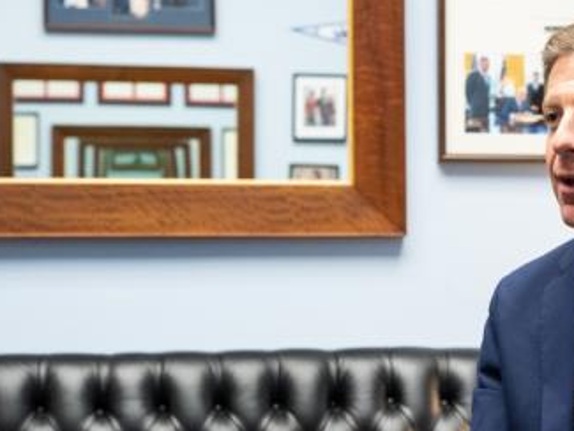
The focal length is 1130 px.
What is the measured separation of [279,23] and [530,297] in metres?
1.76

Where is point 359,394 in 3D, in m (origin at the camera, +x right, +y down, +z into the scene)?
(0.21, 0.52, 3.24)

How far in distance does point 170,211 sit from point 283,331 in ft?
1.67

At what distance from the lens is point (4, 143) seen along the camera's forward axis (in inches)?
136

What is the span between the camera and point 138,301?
349 cm

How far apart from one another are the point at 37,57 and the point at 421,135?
3.96 ft

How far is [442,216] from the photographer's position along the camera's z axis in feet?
12.0

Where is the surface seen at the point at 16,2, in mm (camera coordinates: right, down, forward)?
(-807, -637, 3507)

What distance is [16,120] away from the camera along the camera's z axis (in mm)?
3470

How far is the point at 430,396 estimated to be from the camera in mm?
3253

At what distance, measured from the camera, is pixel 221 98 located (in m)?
3.55

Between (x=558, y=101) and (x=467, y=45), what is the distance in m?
1.74

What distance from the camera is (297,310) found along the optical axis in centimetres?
355

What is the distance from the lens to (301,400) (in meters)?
3.22

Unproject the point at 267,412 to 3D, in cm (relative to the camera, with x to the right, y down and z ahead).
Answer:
(-6, 56, 323)

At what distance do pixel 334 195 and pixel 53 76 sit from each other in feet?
3.01

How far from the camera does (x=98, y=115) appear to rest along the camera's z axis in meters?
3.49

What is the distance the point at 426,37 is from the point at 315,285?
0.88 metres
